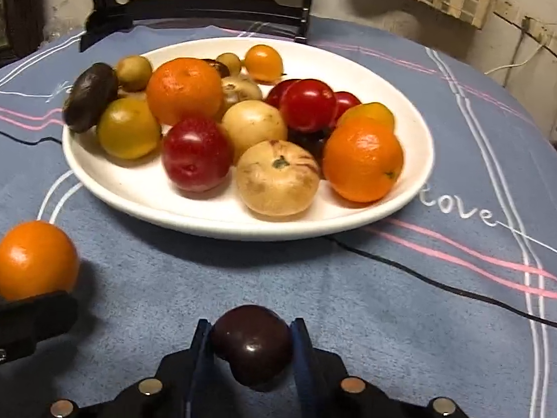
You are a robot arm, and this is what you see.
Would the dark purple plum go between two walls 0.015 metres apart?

Nope

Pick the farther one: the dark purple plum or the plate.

The plate

